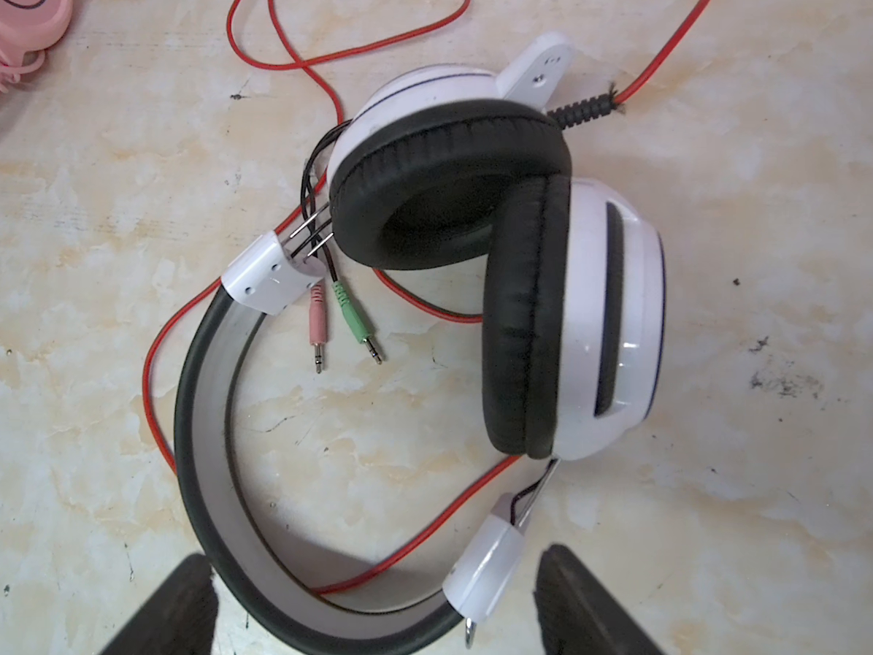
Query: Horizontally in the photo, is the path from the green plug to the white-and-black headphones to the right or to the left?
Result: Right.
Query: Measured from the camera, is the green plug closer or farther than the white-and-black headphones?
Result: Farther.
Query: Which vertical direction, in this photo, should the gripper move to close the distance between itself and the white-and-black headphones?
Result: Up.
